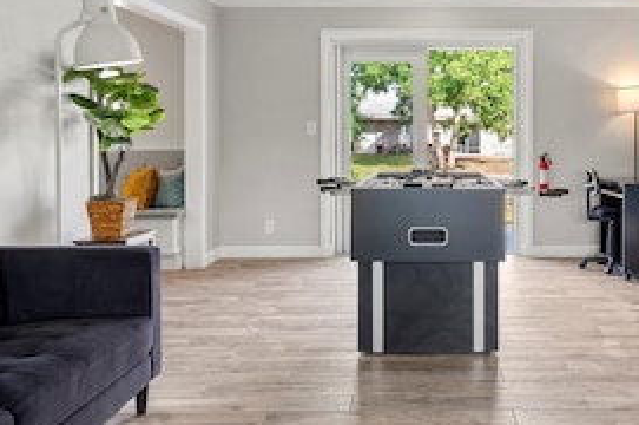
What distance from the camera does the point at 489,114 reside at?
714 cm

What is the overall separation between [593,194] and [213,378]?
3.86 m

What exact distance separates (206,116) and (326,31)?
52.3 inches

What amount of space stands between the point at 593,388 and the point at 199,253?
4.06m

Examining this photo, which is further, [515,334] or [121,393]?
[515,334]

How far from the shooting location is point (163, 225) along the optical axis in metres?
6.60

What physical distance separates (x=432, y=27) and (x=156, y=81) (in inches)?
108

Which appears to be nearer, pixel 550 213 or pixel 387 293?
pixel 387 293

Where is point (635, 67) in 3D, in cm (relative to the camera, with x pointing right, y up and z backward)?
(296, 136, -649)

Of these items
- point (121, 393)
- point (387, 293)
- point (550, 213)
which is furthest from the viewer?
point (550, 213)

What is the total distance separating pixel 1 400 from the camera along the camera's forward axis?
7.40ft

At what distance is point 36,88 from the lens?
13.2 feet

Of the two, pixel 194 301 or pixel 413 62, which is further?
pixel 413 62

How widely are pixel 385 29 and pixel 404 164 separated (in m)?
1.29

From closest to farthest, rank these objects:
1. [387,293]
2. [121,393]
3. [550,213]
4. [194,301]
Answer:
[121,393]
[387,293]
[194,301]
[550,213]

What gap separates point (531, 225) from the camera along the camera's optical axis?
6.75 metres

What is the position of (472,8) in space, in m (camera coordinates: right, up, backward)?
(1.42, 1.89, -6.58)

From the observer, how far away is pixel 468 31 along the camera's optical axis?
21.7ft

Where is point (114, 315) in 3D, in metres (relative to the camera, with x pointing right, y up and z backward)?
(-0.79, -0.39, -3.15)

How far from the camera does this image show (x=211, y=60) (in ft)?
22.0

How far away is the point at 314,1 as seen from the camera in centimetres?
669

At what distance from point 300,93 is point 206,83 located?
0.85 m

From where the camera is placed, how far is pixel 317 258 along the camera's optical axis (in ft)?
22.7
